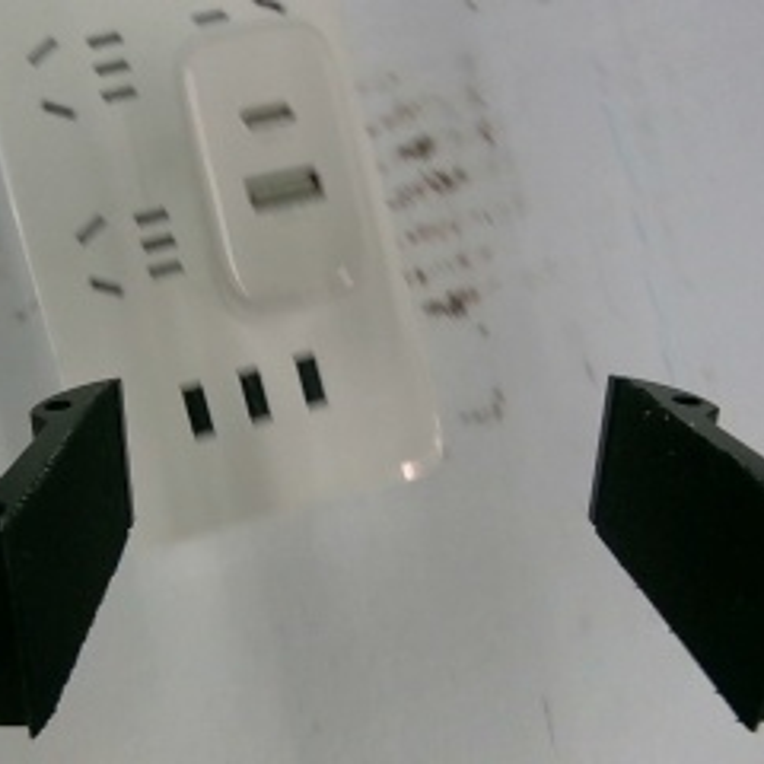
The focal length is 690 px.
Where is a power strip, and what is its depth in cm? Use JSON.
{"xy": [179, 128], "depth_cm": 16.2}
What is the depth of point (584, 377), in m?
0.205
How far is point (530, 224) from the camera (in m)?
0.202
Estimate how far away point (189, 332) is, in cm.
16.3
